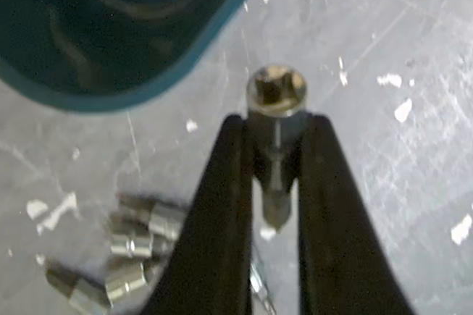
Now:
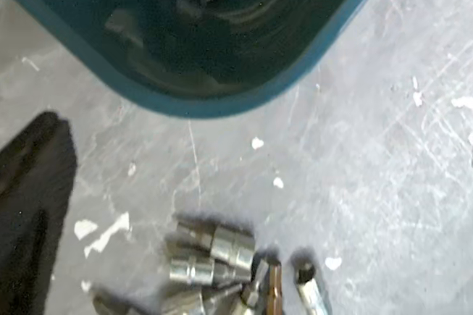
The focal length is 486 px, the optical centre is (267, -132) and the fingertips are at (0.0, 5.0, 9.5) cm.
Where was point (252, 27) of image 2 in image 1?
[173, 19]
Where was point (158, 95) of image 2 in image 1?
[73, 97]
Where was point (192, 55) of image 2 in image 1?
[116, 52]
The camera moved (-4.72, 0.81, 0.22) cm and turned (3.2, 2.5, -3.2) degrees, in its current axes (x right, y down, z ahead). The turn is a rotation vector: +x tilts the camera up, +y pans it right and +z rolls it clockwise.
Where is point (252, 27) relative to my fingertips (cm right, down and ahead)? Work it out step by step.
Same point in image 1: (173, 19)
Lens distortion: small
With the camera's turn undone = (173, 19) rotated by (-3.2, -2.5, 3.2) degrees = (139, 45)
Shift in x = 139 - 252 = -113 px
Pixels from centre = 139 - 267 = -128 px
Depth = (focal length · move right - pixels from centre · move ahead) / shift = (486 · (-4.72) - (-128) · 0.22) / (-113) = (-2293.92 - (-28.16)) / (-113) = -2265.76 / (-113) = 20.1 cm
Right of the camera ≈ -0.6 cm
Down from the camera ≈ 6.2 cm
Offset = (right, down, depth) - fingertips = (-0.6, 6.2, 20.1) - (0.0, 5.0, 9.5) = (-0.6, 1.2, 10.6) cm
Between the fingers? no
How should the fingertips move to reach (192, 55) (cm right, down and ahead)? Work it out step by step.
Same point in image 1: (116, 52)
Lens distortion: small
With the camera's turn undone = (116, 52) rotated by (-3.2, -2.5, 3.2) degrees = (77, 77)
Shift in x = 77 - 192 = -115 px
Pixels from centre = 77 - 267 = -190 px
Depth = (focal length · move right - pixels from centre · move ahead) / shift = (486 · (-4.72) - (-190) · 0.22) / (-115) = (-2293.92 - (-41.8)) / (-115) = -2252.12 / (-115) = 19.6 cm
Right of the camera ≈ -3.1 cm
Down from the camera ≈ 7.1 cm
Offset = (right, down, depth) - fingertips = (-3.1, 7.1, 19.6) - (0.0, 5.0, 9.5) = (-3.1, 2.1, 10.1) cm
Between the fingers? no
